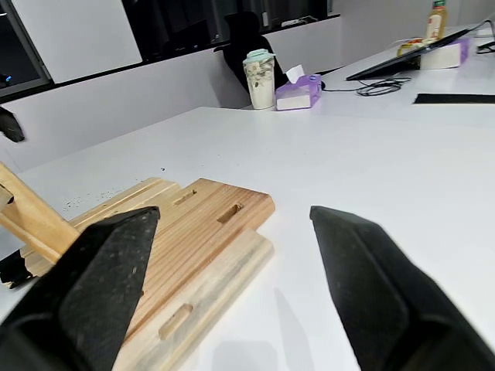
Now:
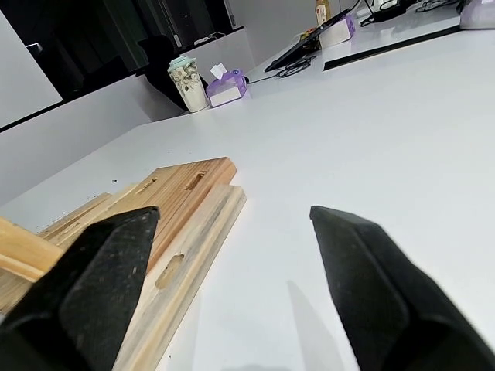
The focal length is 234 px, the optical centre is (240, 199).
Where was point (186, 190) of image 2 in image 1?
[217, 222]
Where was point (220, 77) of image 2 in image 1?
[294, 82]
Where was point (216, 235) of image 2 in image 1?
[230, 295]
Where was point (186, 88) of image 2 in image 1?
[256, 84]
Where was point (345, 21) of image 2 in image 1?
[458, 45]
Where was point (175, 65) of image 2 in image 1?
[251, 58]
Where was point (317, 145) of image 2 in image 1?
[371, 215]
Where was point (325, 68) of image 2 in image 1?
[415, 101]
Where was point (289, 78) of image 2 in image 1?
[370, 99]
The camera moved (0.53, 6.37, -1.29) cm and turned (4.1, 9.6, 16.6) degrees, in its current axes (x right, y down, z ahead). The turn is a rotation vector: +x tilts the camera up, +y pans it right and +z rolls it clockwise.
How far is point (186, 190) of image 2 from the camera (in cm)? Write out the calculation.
Same point in image 1: (217, 222)
Lens distortion: small
Without the rotation = (217, 222) rotated by (-4.1, -9.6, -16.6) degrees = (187, 251)
Disparity in y = 251 − 190 = 61 px
Pixels from centre = 251 − 199 = 52 px
Depth = (focal length × move down − pixels from centre × move ahead) / disparity = (234 × 6.37 − 52 × (-1.29)) / 61 = (1490.58 − (-67.08)) / 61 = 1557.66 / 61 = 25.5 cm
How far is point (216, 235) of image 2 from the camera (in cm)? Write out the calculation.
Same point in image 1: (230, 295)
Lens distortion: small
Without the rotation = (230, 295) rotated by (-4.1, -9.6, -16.6) degrees = (222, 321)
Disparity in y = 321 − 235 = 86 px
Pixels from centre = 321 − 199 = 122 px
Depth = (focal length × move down − pixels from centre × move ahead) / disparity = (234 × 6.37 − 122 × (-1.29)) / 86 = (1490.58 − (-157.38)) / 86 = 1647.96 / 86 = 19.2 cm
